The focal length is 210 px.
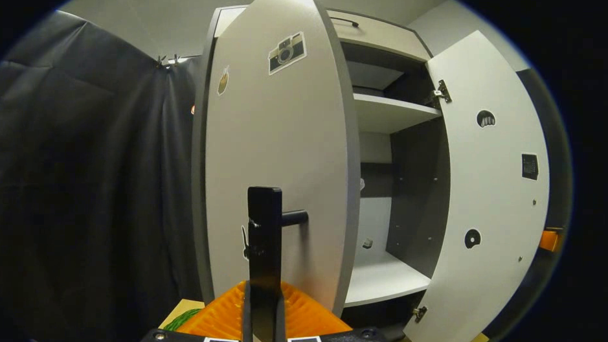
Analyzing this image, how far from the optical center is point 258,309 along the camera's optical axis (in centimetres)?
9.5

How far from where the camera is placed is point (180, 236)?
239 millimetres

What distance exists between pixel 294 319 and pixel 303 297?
21mm

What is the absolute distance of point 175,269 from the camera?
0.758 feet

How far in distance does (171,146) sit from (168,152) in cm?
1.0

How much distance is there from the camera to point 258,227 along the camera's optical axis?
9.8 cm

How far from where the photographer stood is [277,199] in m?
0.097

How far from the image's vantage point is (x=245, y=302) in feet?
0.282

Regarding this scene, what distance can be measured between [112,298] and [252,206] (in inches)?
9.75

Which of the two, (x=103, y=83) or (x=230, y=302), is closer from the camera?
(x=230, y=302)

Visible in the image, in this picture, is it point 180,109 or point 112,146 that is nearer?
point 112,146

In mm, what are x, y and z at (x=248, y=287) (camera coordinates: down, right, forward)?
(77, -29, 99)

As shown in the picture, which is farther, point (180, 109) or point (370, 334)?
point (180, 109)

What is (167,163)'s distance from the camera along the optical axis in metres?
0.236

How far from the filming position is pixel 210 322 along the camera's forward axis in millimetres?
64

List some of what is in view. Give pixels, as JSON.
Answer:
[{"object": "bottom board", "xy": [384, 279]}]

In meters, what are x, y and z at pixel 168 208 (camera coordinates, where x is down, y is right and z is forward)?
(0.056, -0.185, 0.236)
